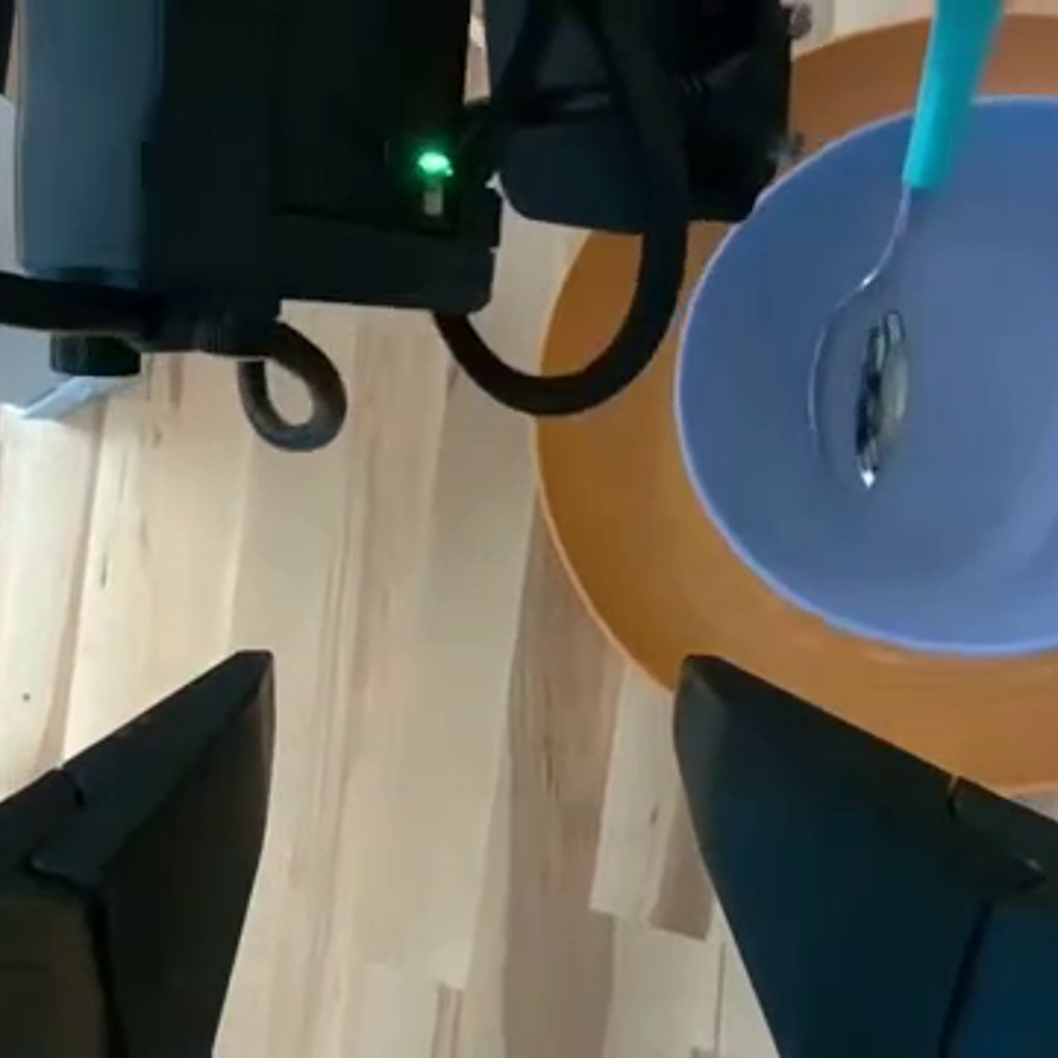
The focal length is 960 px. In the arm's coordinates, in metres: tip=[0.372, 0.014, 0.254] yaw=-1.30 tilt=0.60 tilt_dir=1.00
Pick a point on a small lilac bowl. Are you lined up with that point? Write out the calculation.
Small lilac bowl: at (1047, 383)
Where the gripper would land if lowered straight down: (737, 645)
Offset right in the picture ≈ 0.099 m
Offset up in the picture ≈ 0.085 m
Picture right, in the arm's axes = (cos(yaw), sin(yaw)) = (cos(-1.30), sin(-1.30)) = (0.267, -0.964)
Picture up, in the arm's axes = (-sin(yaw), cos(yaw)) = (0.964, 0.267)
Move = offset right · picture right + offset up · picture up = 0.099 · (0.267, -0.964) + 0.085 · (0.964, 0.267) = (0.108, -0.073) m
Target = tip + move = (0.372, 0.014) + (0.108, -0.073) = (0.480, -0.059) m
Length of the move = √(0.108² + (-0.073)²) = 0.130 m
Lined up (within 0.02 m)? 0.130 ≥ 0.02, so no
